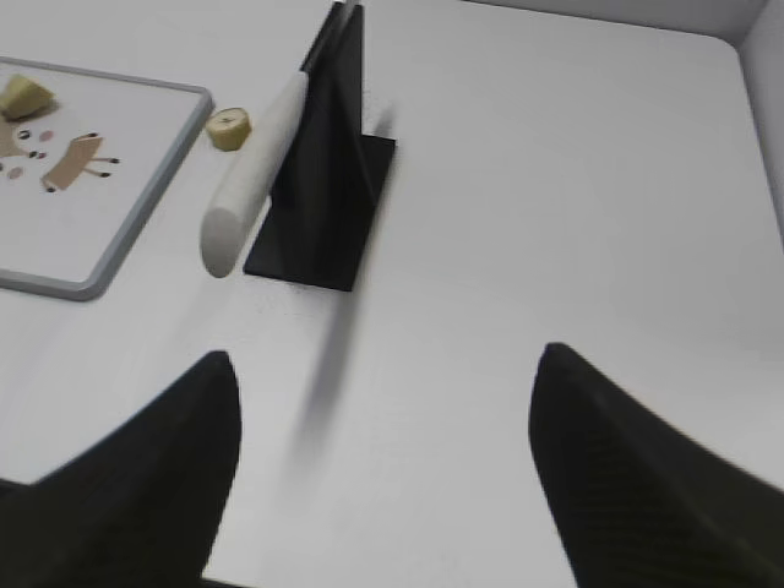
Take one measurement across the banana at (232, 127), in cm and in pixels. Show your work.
True span ≈ 3.4 cm
Edge pixels: (211, 139), (249, 119)
Apparent span = √((249 - 211)² + (139 - 119)²) = 43 px
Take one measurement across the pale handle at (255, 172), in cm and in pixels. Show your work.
True span ≈ 2.0 cm
Edge pixels: (234, 162), (272, 180)
Apparent span = √((272 - 234)² + (180 - 162)²) = 42 px
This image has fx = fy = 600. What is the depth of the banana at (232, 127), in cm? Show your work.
Distance = focal length · true span / apparent span = 600 · 3.4 / 43 = 47.4 cm
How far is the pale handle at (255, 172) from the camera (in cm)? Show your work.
Distance = focal length · true span / apparent span = 600 · 2.0 / 42 = 28.6 cm
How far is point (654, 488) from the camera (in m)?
0.08
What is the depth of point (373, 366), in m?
0.38
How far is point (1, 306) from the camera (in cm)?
39.5
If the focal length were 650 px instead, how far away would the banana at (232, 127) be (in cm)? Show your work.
Distance = focal length · true span / apparent span = 650 · 3.4 / 43 = 51.4 cm
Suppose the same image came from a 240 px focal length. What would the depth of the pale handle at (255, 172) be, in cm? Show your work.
Distance = focal length · true span / apparent span = 240 · 2.0 / 42 = 11.4 cm
